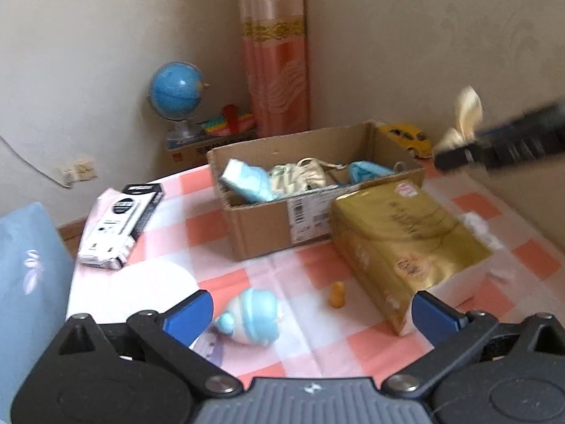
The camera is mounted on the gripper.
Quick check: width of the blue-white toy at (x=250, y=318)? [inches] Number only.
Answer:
1.8
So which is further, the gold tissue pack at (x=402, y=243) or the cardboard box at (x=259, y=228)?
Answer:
cardboard box
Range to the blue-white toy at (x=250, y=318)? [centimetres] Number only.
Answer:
21.8
